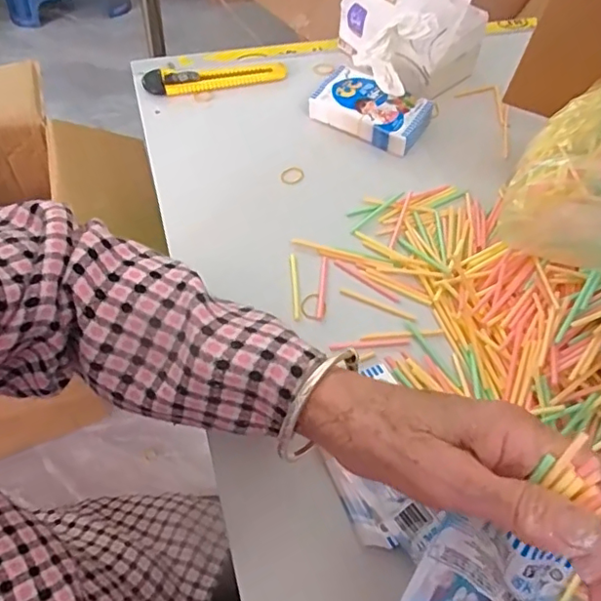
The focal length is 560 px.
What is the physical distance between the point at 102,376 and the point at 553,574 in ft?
0.780

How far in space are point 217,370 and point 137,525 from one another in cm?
27.4

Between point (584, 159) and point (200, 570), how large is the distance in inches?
17.49

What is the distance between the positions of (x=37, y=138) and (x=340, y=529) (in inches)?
25.29

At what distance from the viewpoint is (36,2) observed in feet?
5.522

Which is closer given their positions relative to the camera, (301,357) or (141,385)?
(301,357)

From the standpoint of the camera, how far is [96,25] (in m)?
1.758

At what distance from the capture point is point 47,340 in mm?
306

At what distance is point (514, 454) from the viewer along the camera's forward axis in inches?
8.98

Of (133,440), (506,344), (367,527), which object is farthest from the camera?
(133,440)

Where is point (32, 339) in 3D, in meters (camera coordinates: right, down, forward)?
(-0.142, 0.020, 0.302)

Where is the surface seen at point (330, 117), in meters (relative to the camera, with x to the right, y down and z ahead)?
(0.029, -0.179, 0.552)

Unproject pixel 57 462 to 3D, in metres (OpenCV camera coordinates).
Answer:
(-0.431, 0.288, 1.006)

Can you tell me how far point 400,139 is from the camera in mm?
528

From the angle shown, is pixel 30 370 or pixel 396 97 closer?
pixel 30 370

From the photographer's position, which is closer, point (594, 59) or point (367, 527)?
point (367, 527)

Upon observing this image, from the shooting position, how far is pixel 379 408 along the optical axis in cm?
24.3

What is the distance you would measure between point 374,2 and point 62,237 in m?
0.427

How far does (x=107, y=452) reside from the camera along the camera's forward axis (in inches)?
40.34

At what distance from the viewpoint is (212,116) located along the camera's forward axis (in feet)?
1.887

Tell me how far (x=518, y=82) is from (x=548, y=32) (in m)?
0.049

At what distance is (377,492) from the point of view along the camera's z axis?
348 millimetres

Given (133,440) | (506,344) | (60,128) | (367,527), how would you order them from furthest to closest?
(133,440), (60,128), (506,344), (367,527)
